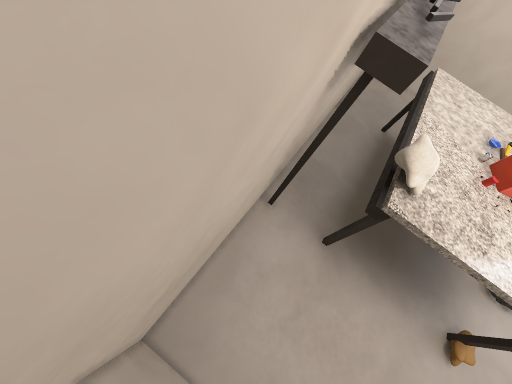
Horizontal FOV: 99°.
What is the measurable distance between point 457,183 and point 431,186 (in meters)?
0.231

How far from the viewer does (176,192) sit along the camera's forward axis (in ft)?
0.922

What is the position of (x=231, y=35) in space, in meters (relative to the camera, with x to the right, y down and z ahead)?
(-0.019, -0.122, 0.170)

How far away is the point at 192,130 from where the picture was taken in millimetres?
214

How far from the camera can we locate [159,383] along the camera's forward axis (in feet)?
2.881

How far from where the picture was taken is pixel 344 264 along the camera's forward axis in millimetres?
1714

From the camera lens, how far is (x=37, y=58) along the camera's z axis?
0.083 meters

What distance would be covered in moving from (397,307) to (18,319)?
2.107 metres

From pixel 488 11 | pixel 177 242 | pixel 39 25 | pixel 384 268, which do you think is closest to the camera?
pixel 39 25

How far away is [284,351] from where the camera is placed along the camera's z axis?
134.4cm

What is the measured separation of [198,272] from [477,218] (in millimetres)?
1667

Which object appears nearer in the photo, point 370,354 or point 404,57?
point 404,57

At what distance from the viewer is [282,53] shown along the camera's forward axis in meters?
0.276

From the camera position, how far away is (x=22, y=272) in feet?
0.486

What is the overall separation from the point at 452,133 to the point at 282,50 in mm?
1913

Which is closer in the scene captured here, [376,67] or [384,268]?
[376,67]

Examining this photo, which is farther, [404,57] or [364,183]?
[364,183]

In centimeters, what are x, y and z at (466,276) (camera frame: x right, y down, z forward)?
(190.1, 76.3, 197.2)

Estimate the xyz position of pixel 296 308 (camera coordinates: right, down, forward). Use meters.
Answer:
(0.273, 0.787, 1.475)

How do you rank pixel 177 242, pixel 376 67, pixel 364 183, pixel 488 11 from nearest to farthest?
pixel 177 242 < pixel 376 67 < pixel 364 183 < pixel 488 11

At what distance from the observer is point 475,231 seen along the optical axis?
116.9cm

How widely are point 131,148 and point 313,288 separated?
1.660m

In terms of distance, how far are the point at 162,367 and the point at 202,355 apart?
23.5 centimetres
